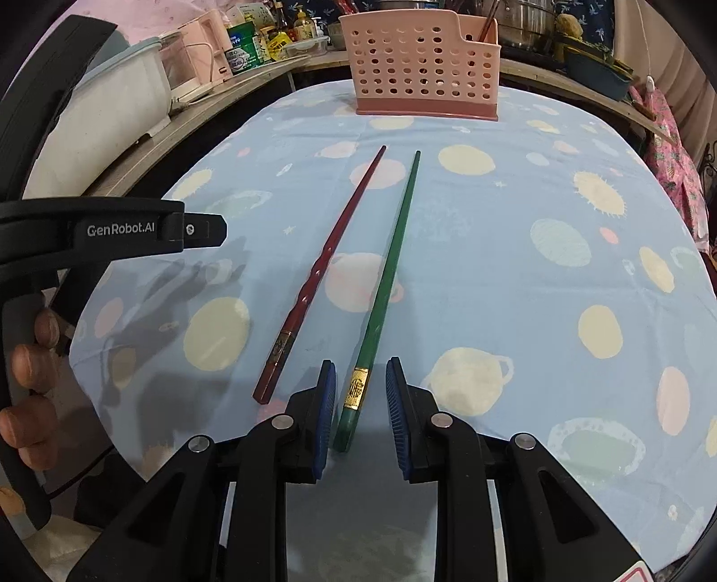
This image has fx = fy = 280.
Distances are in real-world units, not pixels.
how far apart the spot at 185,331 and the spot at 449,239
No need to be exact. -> My estimate is 18 centimetres.
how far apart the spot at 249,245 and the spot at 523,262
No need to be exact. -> My estimate is 19 centimetres.
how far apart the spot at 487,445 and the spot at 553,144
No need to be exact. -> My estimate is 32 centimetres.
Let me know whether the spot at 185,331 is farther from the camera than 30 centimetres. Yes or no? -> No.
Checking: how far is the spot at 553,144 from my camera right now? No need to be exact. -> 22 centimetres.
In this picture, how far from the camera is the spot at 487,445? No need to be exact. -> That's 7 centimetres.
